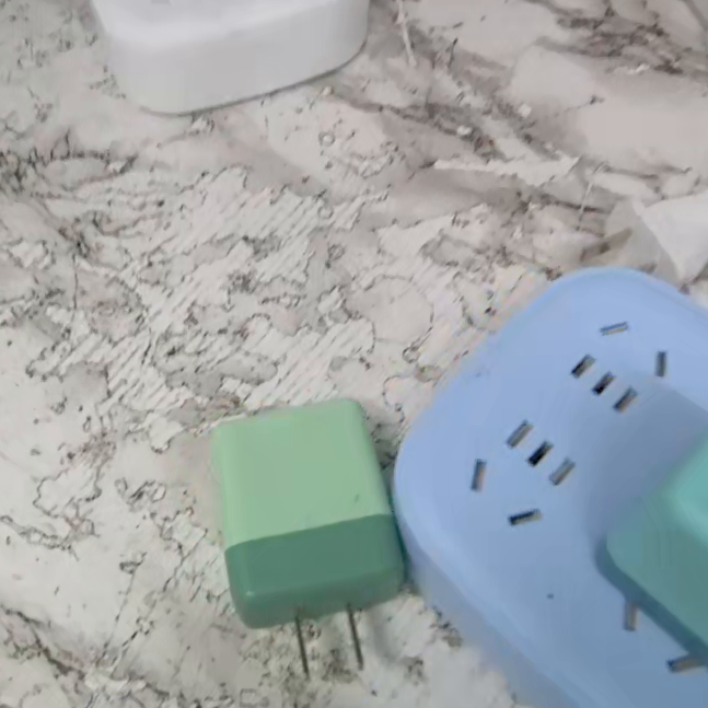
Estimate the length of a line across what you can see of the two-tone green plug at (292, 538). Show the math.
Physical size ~ 4.1 cm
Opposite edges: (225, 553), (393, 517)
Size in pixels = sqrt((393 - 225)**2 + (553 - 517)**2) = 172 px
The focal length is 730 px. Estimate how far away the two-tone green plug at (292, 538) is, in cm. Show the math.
Depth = focal length * physical size / size in pixels = 730 * 4.1 / 172 = 17.4 cm
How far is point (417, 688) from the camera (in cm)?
18.6
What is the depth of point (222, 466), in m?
0.187
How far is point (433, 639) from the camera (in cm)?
19.1
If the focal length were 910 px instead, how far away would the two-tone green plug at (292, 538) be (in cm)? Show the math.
Depth = focal length * physical size / size in pixels = 910 * 4.1 / 172 = 21.7 cm
